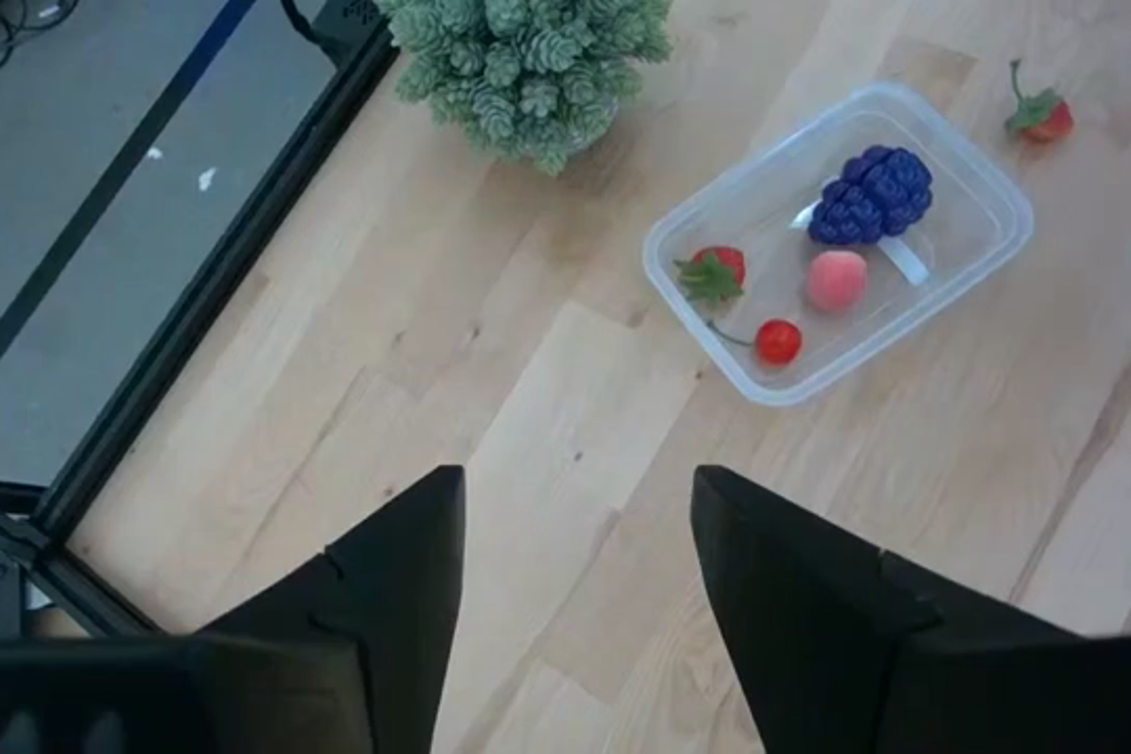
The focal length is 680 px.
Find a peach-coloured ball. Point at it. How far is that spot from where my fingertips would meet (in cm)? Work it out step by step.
Where the fingertips would meet: at (585, 501), depth ≈ 11.0 cm
Peach-coloured ball: at (836, 275), depth ≈ 36.5 cm
Forward = object depth − fingertip depth = 36.5 − 11.0 = 25.5 cm
Right of the fingertips ≈ 16.0 cm
Down from the fingertips ≈ -7.7 cm
Straight-line distance = √(forward² + right² + down²) = √(25.5² + 16.0² + (-7.7)²) = 31.1 cm
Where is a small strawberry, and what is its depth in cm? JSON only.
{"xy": [1041, 118], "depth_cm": 37.8}
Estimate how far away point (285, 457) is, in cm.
43.3
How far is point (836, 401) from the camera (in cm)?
37.9
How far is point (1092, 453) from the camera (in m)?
0.348
